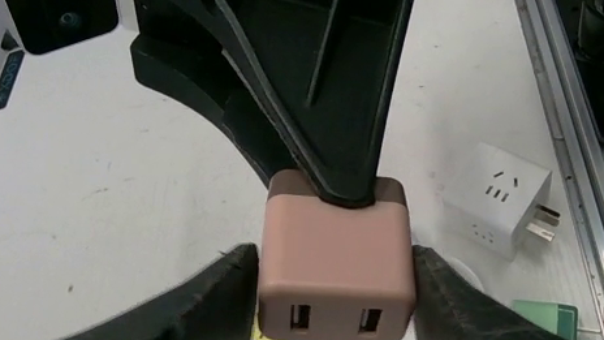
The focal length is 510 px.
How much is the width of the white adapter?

3.2in

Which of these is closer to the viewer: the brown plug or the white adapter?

the brown plug

